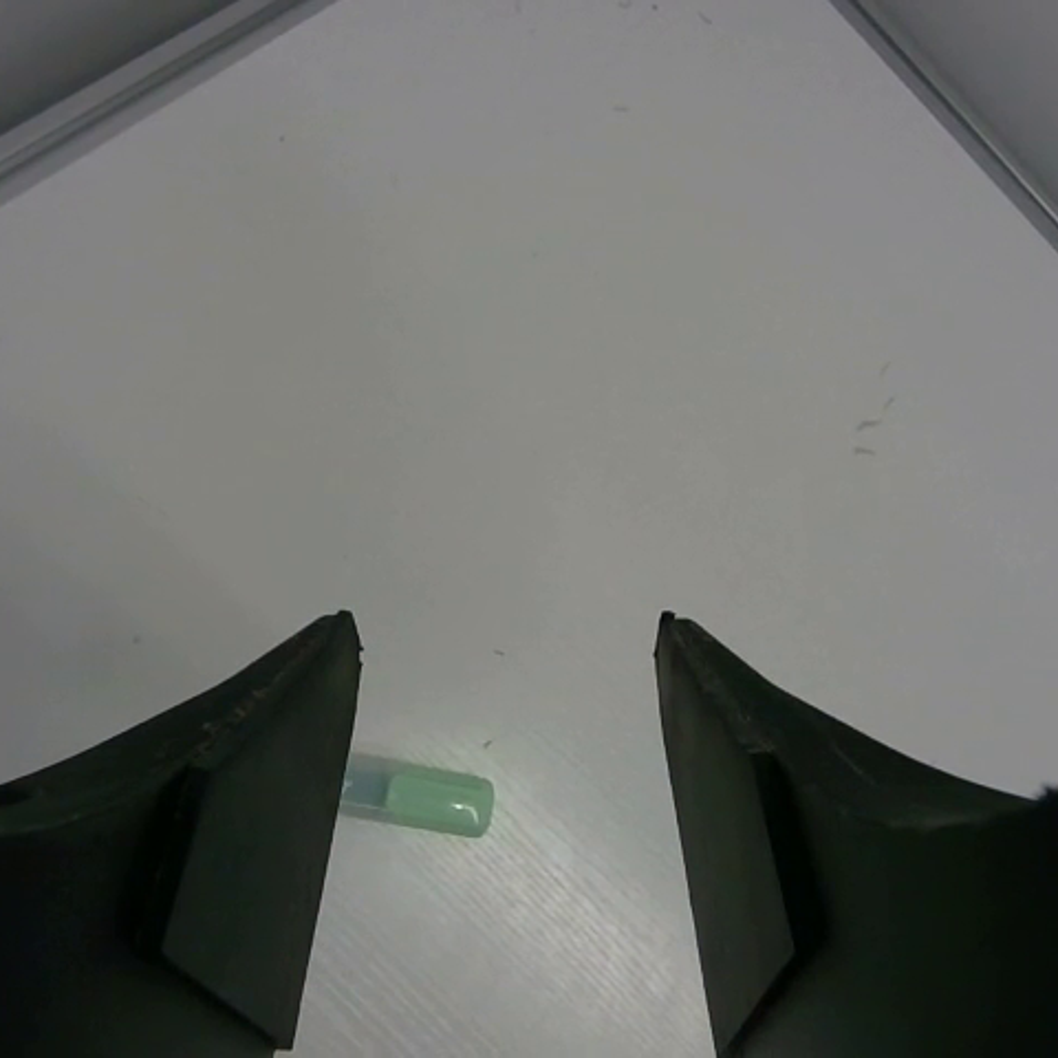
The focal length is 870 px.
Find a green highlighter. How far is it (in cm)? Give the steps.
Position in the image: (391, 792)
Edges: (412, 825), (423, 767)
Span in pixels = sqrt((423 - 412)^2 + (825 - 767)^2) = 59 px
Real span ≈ 2.3 cm
Distance from the camera = focal length * real span / span in pixels = 870 * 2.3 / 59 = 33.9 cm
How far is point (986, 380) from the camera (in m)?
0.518
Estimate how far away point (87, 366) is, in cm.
35.3
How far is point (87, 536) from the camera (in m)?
0.338
